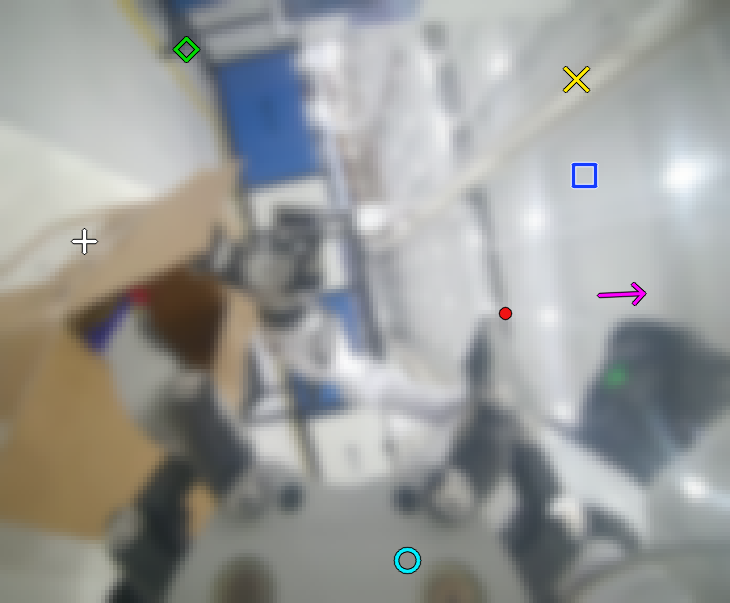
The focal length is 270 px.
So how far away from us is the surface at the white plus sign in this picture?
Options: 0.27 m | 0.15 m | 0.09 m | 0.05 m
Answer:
0.27 m
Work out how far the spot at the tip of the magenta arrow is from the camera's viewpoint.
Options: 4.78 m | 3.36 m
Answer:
3.36 m
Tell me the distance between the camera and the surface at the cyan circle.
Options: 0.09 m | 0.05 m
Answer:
0.05 m
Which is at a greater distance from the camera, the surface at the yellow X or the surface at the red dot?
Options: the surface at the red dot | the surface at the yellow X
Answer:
the surface at the red dot
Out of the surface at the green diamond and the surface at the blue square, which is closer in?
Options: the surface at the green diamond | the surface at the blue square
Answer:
the surface at the green diamond
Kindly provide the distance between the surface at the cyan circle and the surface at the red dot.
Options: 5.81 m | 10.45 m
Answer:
5.81 m
